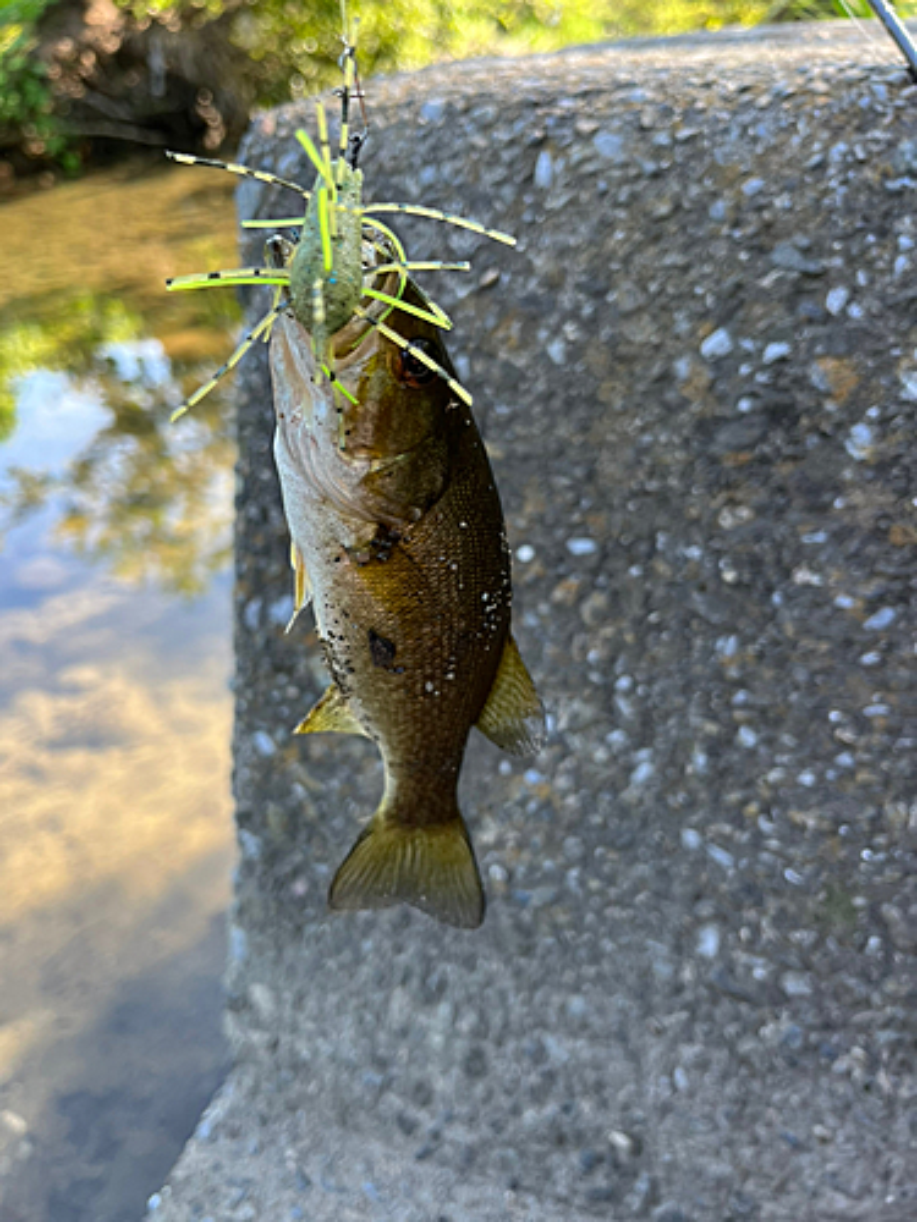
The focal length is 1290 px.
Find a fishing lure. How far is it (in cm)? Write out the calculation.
Location: (333, 250)
Edges: (338, 392), (343, 10)
Size in pixels = sqrt((343 - 338)**2 + (392 - 10)**2) = 382 px
True size ~ 9.0 cm
Distance from the camera = focal length * true size / size in pixels = 1290 * 9.0 / 382 = 30.4 cm
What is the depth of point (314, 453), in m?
0.353
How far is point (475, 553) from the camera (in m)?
0.386
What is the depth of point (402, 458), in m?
0.358
